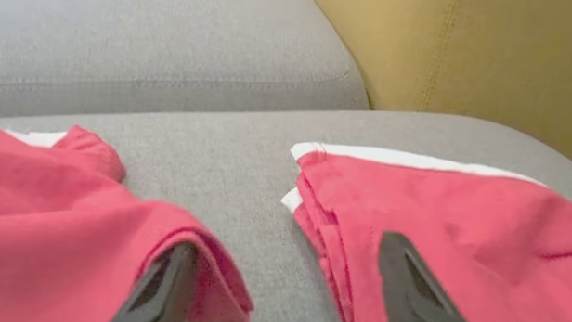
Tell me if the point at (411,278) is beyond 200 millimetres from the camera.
no
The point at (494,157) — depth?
355 millimetres
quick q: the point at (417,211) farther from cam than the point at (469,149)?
no
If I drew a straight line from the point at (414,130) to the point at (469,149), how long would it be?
46 millimetres
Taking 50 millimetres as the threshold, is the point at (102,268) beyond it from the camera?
yes
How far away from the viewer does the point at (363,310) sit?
161 millimetres
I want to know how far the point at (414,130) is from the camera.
382 millimetres
